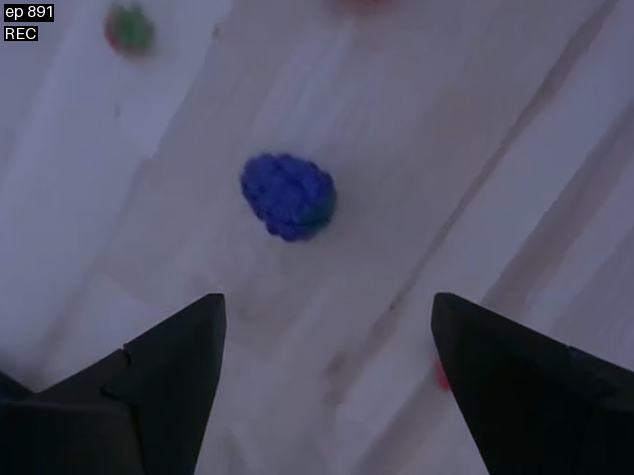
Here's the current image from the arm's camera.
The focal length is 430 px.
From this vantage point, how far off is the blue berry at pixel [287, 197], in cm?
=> Seen from the camera, the blue berry at pixel [287, 197] lies at a depth of 23.9cm.
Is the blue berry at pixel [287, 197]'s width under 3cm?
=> no
